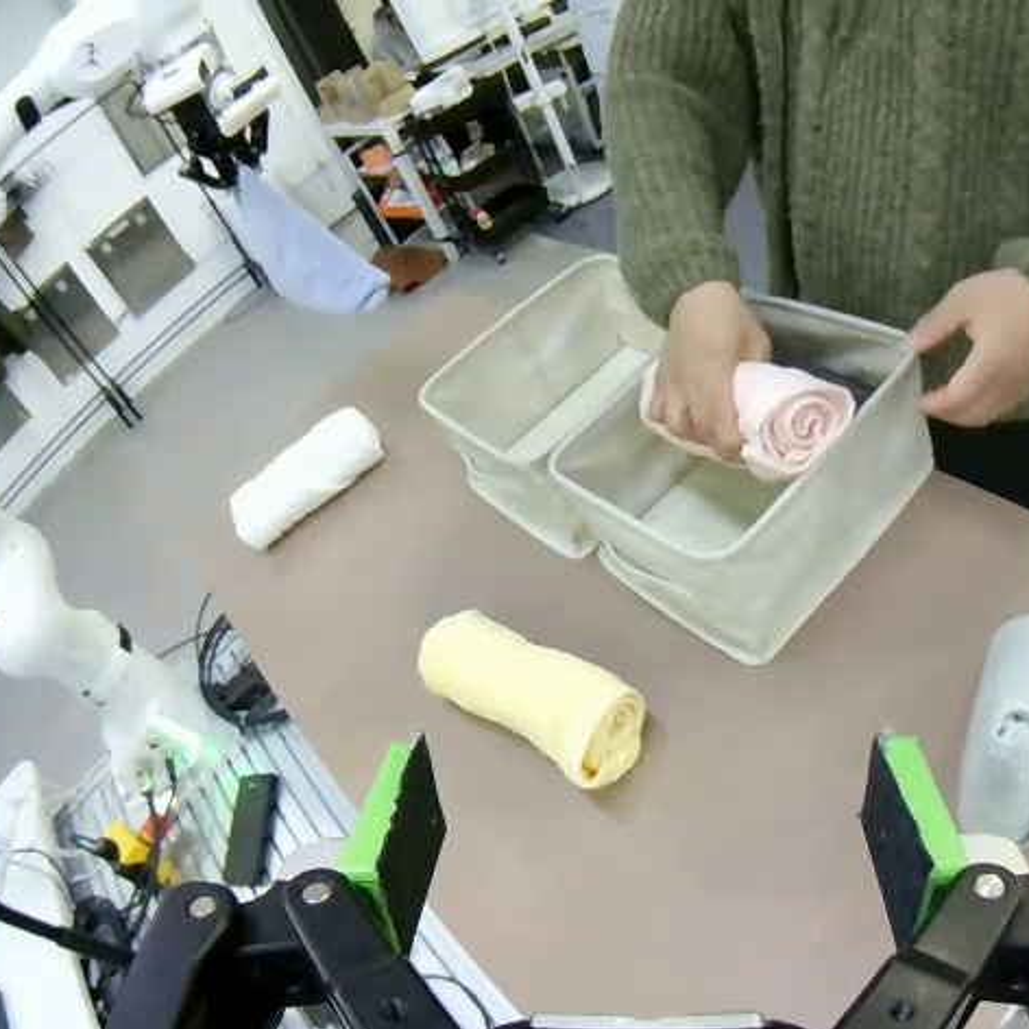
1. What would you say the width of the yellow roll @ (578,713) is (millimeters)? Answer in a sentence.
The real width of the yellow roll @ (578,713) is roughly 75 millimetres.
